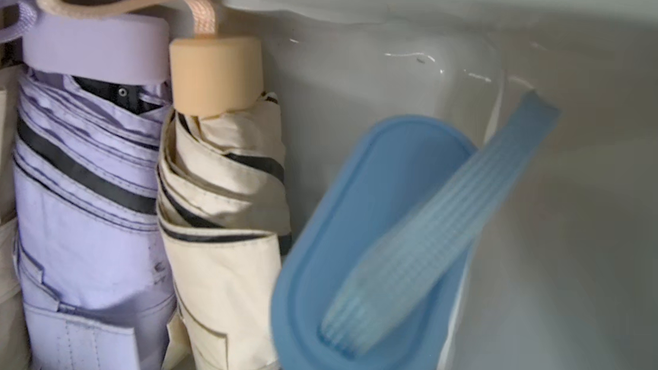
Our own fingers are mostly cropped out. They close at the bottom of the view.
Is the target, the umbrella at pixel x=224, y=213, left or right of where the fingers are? Left.
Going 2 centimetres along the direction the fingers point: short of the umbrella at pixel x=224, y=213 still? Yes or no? Yes.
